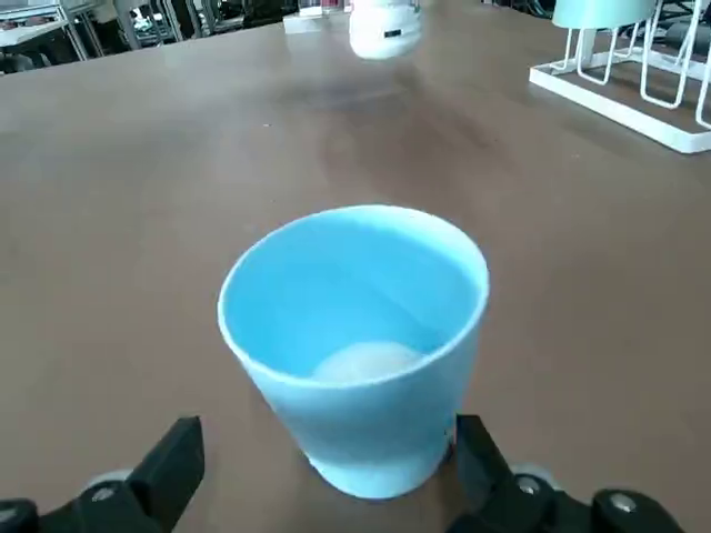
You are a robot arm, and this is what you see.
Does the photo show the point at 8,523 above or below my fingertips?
below
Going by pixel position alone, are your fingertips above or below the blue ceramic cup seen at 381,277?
below
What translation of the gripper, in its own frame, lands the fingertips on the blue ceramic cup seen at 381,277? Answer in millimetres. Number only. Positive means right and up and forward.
(+18, +50, +15)
